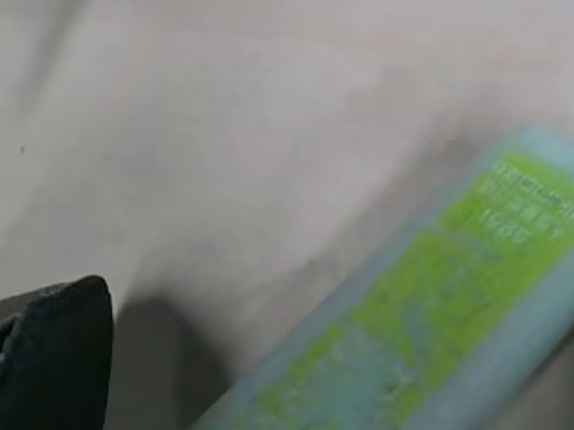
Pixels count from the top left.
Say the depth of the surface at (252, 92). Reply in plain English.
Estimated at 132mm.
Depth to the surface at (8, 263), please. Reply in plain English.
118mm.
Find the depth of the surface at (311, 392). Reply in plain English.
The depth is 87mm.
what depth is the surface at (433, 179) at
Reply in plain English.
116mm.
